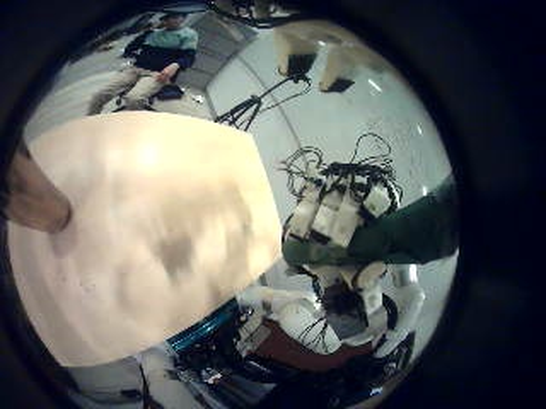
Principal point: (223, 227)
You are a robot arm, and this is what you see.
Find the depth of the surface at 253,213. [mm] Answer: 589 millimeters or so.
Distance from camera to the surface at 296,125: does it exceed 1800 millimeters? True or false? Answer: False.
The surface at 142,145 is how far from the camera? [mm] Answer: Estimated at 306 millimeters.
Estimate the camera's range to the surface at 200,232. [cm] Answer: I'd estimate 41 centimeters.
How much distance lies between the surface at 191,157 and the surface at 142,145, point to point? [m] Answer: Approximately 0.17 meters.
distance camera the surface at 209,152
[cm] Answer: 47 centimeters from the camera.
